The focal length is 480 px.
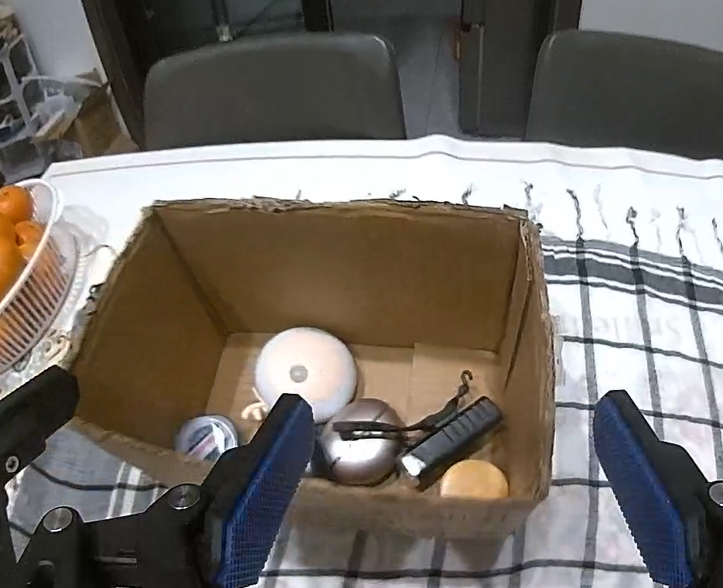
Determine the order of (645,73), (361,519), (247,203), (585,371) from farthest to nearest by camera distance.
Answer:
(645,73) → (585,371) → (247,203) → (361,519)

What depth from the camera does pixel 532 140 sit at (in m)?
0.533

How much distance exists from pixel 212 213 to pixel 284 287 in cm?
7.3

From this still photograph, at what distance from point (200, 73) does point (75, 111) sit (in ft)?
3.764

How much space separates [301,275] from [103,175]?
480 mm

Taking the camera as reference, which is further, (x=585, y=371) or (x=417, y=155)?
(x=417, y=155)

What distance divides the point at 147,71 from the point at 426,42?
152.9 centimetres

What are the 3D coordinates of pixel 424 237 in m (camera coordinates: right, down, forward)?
(0.034, -0.030, 0.255)

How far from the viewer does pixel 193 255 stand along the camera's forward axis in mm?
310

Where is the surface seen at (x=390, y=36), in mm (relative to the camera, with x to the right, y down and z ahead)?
(113, -1468, 2454)

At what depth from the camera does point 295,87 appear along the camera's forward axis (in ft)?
1.783

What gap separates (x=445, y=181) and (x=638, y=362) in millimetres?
267

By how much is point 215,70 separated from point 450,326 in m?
0.463

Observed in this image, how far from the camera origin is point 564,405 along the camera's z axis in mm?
314

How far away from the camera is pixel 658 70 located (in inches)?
18.07

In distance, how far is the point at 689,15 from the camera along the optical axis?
0.911 metres

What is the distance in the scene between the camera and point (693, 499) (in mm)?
65

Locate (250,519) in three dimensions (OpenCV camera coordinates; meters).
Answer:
(-0.023, 0.043, 0.084)

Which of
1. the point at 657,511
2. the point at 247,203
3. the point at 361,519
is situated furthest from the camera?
the point at 247,203

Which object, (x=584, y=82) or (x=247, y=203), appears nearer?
(x=247, y=203)

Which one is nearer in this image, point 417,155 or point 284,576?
point 284,576

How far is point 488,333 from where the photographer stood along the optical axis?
319 mm

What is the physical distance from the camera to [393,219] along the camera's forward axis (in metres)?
0.249
